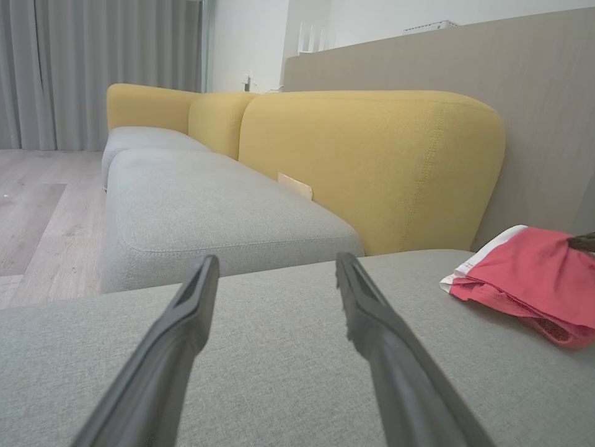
the garment at (x=535, y=280) camera depth	357 millimeters
the point at (x=43, y=102) camera range	2683 millimeters
line length the yellow backrest at (x=375, y=161) to the garment at (x=535, y=280)	487 millimeters
the point at (x=329, y=15) depth estimate	1816 millimeters
measured depth of the yellow backrest at (x=375, y=161)	784 millimeters
the point at (x=428, y=123) depth estimate	684 millimeters
